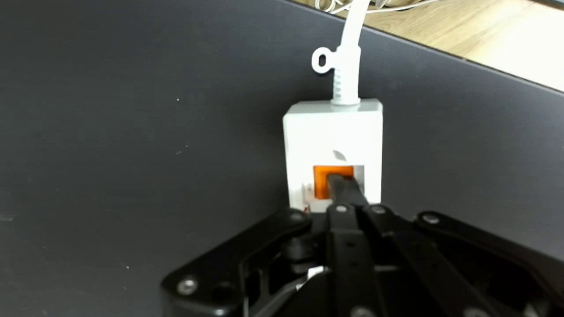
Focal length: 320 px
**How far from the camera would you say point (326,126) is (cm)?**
Around 16.1 cm

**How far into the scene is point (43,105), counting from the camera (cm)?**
Around 24.9 cm

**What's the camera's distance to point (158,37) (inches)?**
Around 8.1 in

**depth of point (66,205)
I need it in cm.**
Around 28.2 cm

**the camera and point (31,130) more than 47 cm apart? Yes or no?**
No

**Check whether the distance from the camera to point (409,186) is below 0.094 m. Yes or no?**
No

